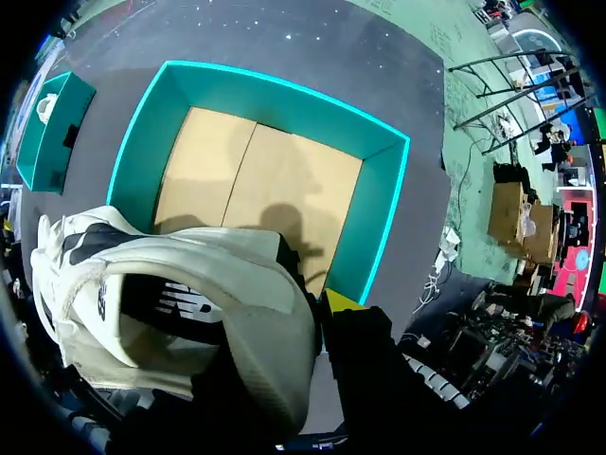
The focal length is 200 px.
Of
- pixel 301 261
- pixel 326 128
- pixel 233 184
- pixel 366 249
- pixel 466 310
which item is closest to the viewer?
pixel 366 249

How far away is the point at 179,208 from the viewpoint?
0.306 metres

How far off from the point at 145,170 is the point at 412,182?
514 mm

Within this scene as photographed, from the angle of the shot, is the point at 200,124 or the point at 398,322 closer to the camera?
the point at 200,124

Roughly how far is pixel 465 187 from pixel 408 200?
1560mm

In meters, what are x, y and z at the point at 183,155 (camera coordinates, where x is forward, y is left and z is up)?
(0.300, 0.223, 0.112)

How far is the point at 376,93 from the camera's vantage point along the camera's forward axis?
54.5 centimetres

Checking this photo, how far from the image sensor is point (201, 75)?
0.639 ft

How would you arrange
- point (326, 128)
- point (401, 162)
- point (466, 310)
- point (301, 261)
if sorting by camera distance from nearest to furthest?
point (401, 162) → point (326, 128) → point (301, 261) → point (466, 310)

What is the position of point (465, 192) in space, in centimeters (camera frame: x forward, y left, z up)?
(137.4, -141.3, 22.5)

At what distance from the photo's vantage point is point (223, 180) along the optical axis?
319mm

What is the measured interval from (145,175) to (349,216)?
35.6 centimetres

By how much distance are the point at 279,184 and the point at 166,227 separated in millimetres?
227

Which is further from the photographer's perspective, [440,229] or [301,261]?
[440,229]

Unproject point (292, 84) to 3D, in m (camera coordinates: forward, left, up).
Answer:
(0.202, 0.018, 0.160)

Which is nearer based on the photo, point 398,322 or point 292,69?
point 292,69

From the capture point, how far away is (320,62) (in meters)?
0.349

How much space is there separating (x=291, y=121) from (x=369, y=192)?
167 millimetres

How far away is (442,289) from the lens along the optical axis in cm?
139.8

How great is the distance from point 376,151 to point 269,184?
0.617 ft

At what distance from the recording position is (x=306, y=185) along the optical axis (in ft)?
1.136

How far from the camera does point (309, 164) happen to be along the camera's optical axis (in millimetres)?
344

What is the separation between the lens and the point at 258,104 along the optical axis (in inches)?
10.23
